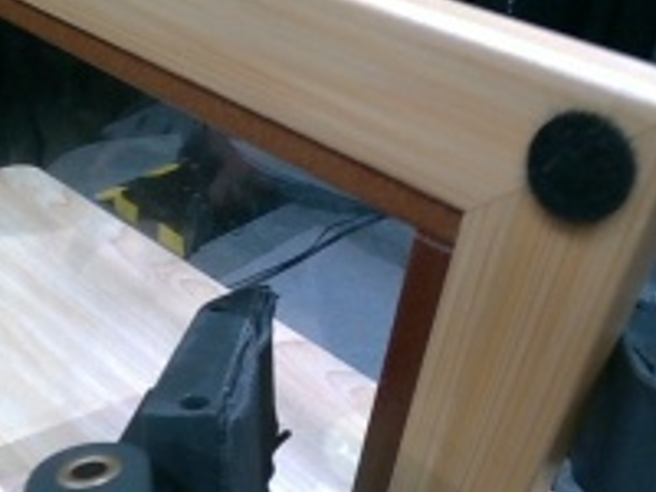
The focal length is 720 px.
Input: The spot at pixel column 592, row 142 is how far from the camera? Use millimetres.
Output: 61 mm.
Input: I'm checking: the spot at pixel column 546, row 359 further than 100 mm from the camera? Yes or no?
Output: No.
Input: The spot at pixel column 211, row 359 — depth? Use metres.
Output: 0.079 m.
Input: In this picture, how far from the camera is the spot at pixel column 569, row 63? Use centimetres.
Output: 6.2 cm.
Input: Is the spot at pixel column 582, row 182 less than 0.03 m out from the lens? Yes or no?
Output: No.
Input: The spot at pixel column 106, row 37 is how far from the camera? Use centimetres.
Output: 9.5 cm.
